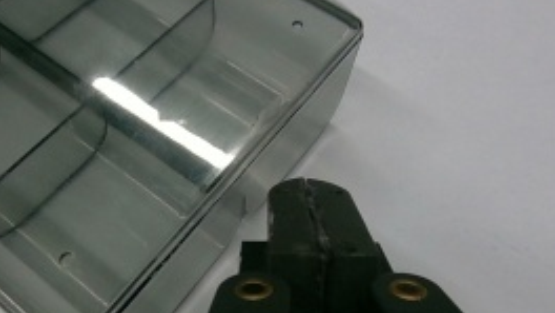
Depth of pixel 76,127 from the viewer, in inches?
7.5 in
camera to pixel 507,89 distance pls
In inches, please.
8.6 in
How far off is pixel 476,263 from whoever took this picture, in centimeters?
17.2 cm
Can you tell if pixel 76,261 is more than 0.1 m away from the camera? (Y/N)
Y
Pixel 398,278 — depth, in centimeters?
7.5 cm
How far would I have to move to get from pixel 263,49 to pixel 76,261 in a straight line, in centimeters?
12.6 cm
